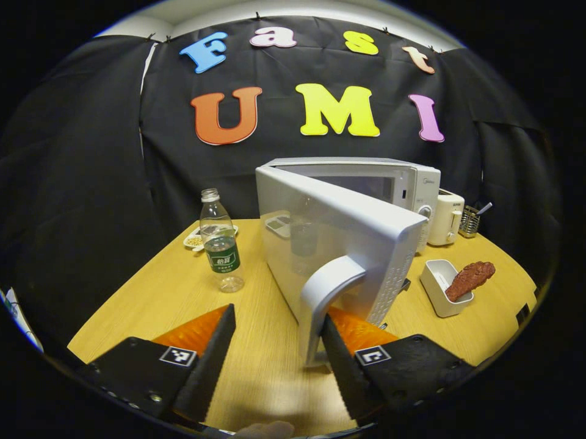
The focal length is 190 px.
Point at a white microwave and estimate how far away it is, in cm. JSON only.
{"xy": [400, 182], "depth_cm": 35.0}
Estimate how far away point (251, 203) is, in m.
0.754
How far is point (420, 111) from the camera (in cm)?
57.2
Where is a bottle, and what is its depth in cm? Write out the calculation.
Location: (216, 226)
Edge pixels: (203, 244), (235, 237)
Size in the image = √((235 - 203)² + (244 - 237)²) = 33 px
Physical size ≈ 5.6 cm
Distance = focal length · physical size / size in the image = 190 · 5.6 / 33 = 32.2 cm
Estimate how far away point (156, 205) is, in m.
0.730
